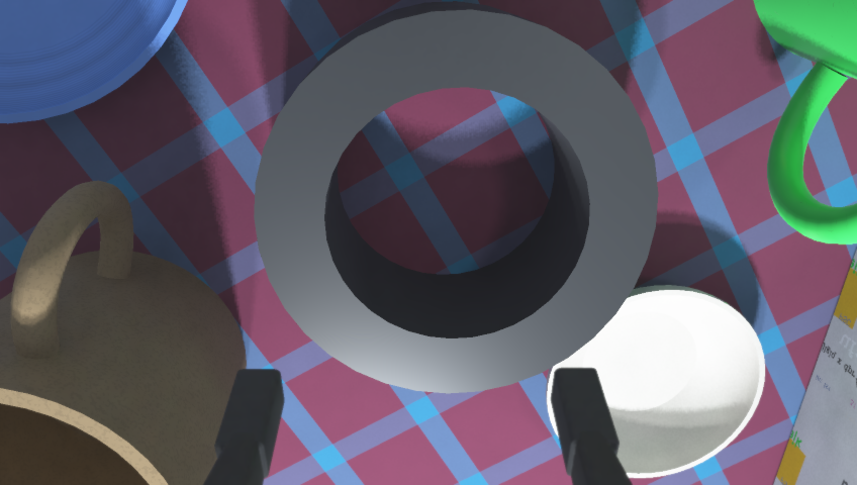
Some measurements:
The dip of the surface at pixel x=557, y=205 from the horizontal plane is 90°.
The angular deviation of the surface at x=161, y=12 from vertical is 51°.
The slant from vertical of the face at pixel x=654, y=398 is 90°.
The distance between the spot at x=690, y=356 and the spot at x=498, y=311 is 9.7 cm.
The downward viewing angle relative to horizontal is 68°.
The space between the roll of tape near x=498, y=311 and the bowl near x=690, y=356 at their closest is 1.0 cm.
